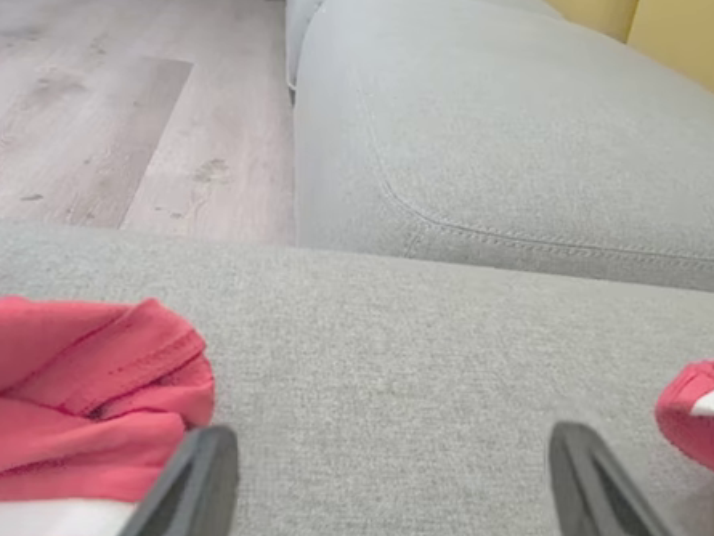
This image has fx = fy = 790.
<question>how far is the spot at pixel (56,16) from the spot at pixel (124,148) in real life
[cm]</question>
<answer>120.2 cm.</answer>
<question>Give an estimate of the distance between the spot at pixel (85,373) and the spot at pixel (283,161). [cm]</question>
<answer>146.1 cm.</answer>
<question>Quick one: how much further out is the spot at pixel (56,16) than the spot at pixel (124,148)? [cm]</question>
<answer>97.7 cm.</answer>
